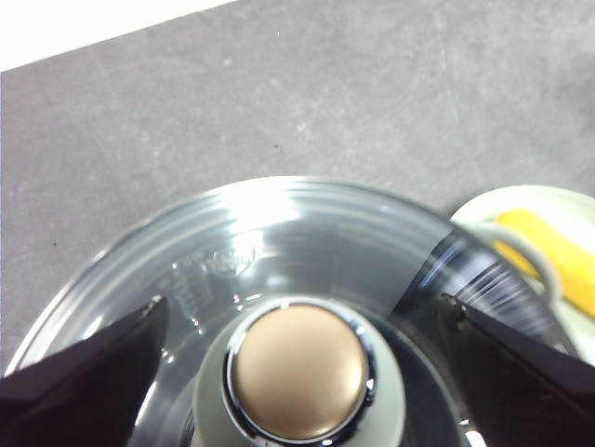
fingertips to the yellow corn under 0.6 meters? Answer yes or no.
yes
